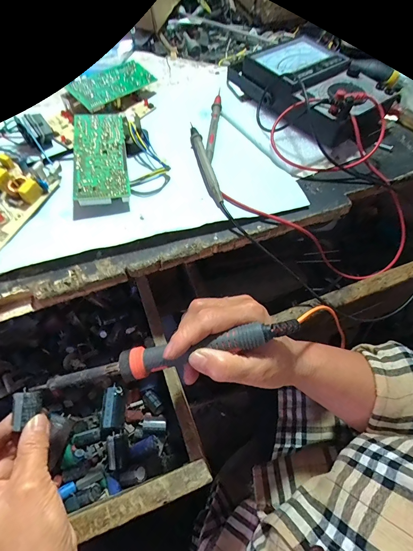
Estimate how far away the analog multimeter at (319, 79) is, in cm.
38.2
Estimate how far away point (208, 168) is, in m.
0.333
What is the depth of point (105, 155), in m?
0.329
